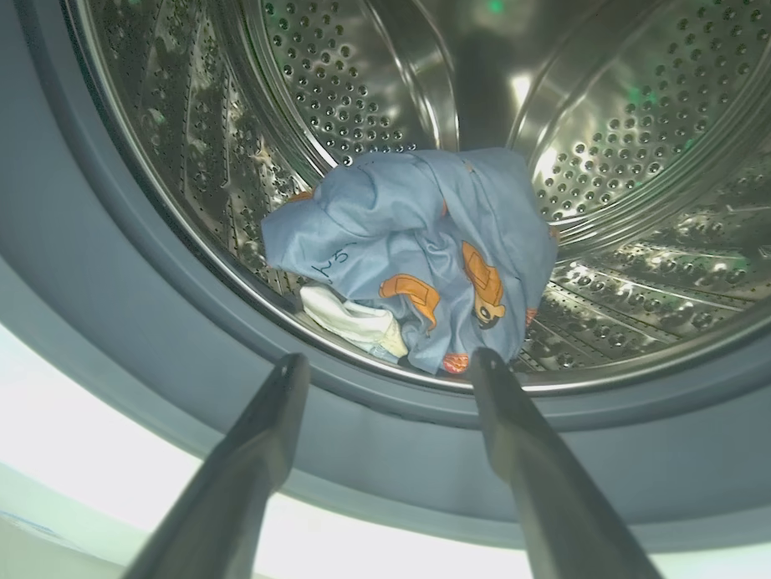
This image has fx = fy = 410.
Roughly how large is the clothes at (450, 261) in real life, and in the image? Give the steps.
True size ≈ 15.8 cm
Opposite edges: (269, 266), (556, 259)
Size in pixels = √((556 − 269)² + (266 − 259)²) = 287 px
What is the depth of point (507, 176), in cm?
21.3
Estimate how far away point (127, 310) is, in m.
0.14
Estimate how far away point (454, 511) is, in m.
0.17
